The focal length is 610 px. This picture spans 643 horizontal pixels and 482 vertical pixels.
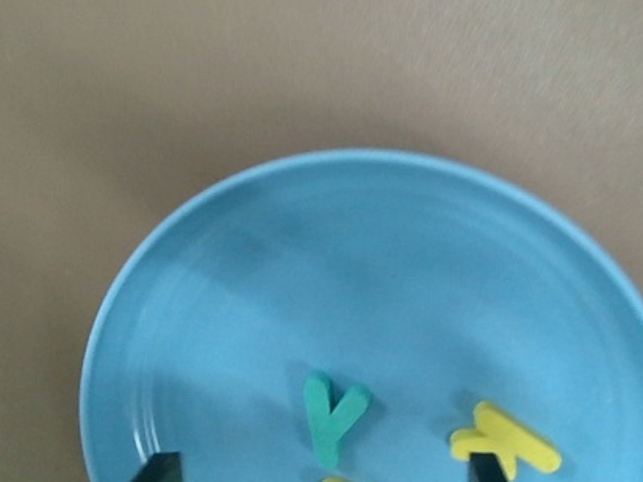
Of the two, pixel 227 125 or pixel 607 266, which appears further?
pixel 227 125

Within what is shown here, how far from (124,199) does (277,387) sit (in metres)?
0.087

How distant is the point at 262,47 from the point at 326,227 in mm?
63

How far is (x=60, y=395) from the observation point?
0.244 metres

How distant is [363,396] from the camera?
0.692 ft

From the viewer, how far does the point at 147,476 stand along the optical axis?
5.58 inches

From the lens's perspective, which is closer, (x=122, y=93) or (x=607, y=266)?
(x=607, y=266)

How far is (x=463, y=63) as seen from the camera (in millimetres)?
190

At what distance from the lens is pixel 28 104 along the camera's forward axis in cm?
22.2

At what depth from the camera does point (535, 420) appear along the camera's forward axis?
7.99 inches

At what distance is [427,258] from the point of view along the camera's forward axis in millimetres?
199

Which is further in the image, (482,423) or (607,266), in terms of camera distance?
(482,423)

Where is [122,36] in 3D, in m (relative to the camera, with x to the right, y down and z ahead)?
(-0.067, -0.069, 0.210)

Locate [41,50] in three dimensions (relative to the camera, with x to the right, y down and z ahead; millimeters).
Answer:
(-97, -66, 217)

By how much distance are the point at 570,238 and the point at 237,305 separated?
11.3 cm

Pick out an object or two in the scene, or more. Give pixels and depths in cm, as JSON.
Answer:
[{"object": "blue plate", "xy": [374, 271], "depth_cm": 20.4}]

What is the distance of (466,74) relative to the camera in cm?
19.0

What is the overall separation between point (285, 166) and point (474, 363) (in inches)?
3.63
